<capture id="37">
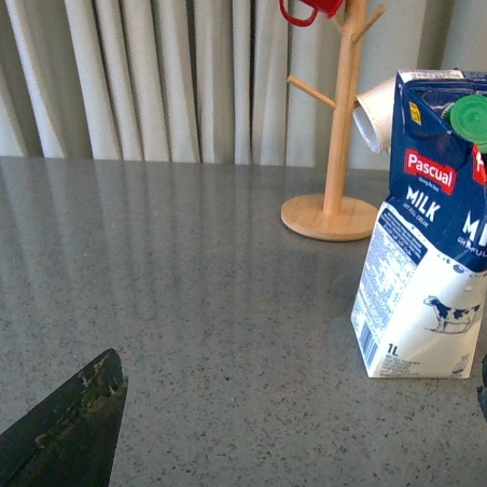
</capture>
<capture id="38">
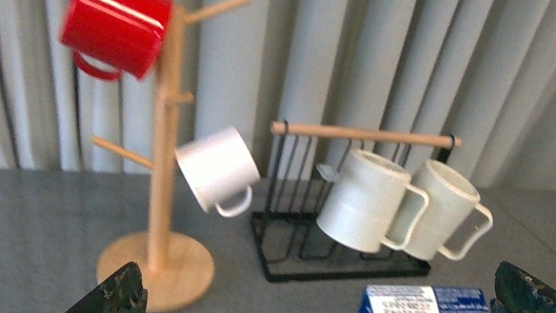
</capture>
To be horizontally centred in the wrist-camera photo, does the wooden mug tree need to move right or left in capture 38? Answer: Right
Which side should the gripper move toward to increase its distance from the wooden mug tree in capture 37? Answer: Left
